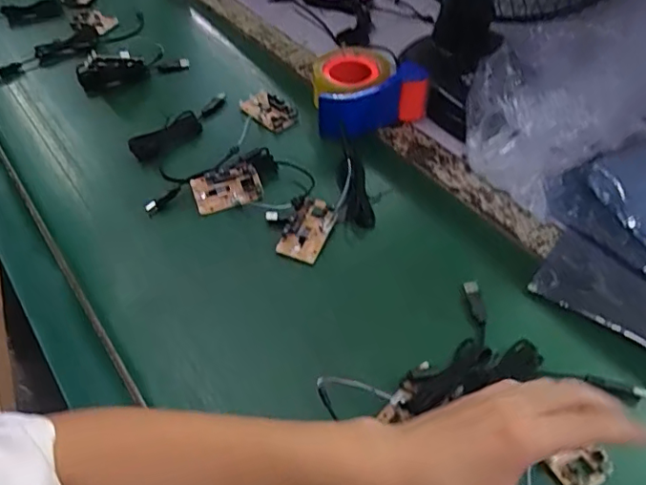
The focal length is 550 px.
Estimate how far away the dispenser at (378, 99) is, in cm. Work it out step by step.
Opposite edges: (314, 92), (428, 92)
Real span ≈ 15.0 cm
Apparent span = 428 - 314 = 114 px
Depth = focal length * real span / apparent span = 550 * 15.0 / 114 = 72.4 cm
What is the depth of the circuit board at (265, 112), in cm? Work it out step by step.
Opposite edges: (249, 97), (292, 126)
Real span ≈ 7.0 cm
Apparent span = sqrt((292 - 249)^2 + (126 - 97)^2) = 52 px
Depth = focal length * real span / apparent span = 550 * 7.0 / 52 = 74.0 cm
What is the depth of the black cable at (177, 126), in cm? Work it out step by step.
Opposite edges: (129, 151), (225, 102)
Real span ≈ 14.1 cm
Apparent span = sqrt((225 - 129)^2 + (151 - 102)^2) = 108 px
Depth = focal length * real span / apparent span = 550 * 14.1 / 108 = 71.8 cm
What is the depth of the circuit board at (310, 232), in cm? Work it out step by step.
Opposite edges: (322, 199), (292, 260)
Real span ≈ 7.3 cm
Apparent span = sqrt((322 - 292)^2 + (260 - 199)^2) = 68 px
Depth = focal length * real span / apparent span = 550 * 7.3 / 68 = 59.0 cm
